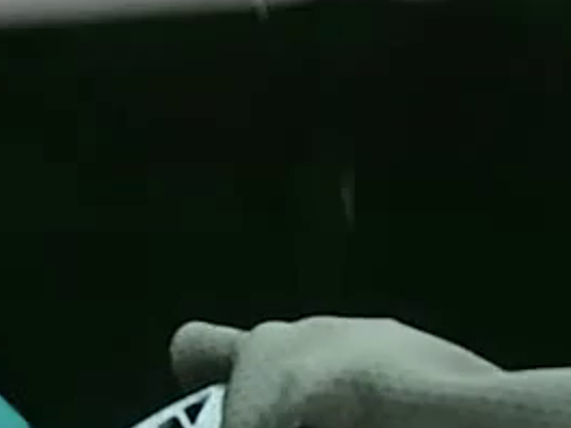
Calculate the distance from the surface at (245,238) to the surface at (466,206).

Approx. 4.4 inches.

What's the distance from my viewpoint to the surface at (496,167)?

Approx. 18.8 inches.

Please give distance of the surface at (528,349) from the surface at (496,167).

Approx. 3.7 inches.

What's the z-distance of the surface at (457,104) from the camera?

Approx. 19.1 inches.

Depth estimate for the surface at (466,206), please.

Approx. 18.8 inches.

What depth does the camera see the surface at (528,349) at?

Approx. 17.3 inches.

